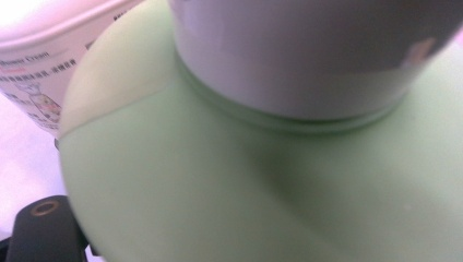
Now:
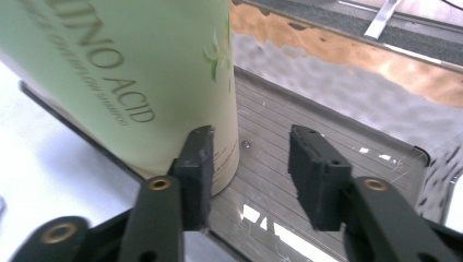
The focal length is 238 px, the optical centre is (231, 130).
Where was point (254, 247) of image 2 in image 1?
out of view
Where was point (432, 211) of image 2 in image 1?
out of view
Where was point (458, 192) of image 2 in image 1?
out of view
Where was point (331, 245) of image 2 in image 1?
out of view
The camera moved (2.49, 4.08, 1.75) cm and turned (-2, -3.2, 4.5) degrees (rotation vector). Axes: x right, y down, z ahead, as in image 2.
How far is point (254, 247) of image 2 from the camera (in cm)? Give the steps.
Match in image 1: out of view, so can't triangulate
Estimated depth ~ 16.2 cm
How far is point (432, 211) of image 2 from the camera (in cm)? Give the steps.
Match in image 1: out of view, so can't triangulate
Estimated depth ~ 14.7 cm
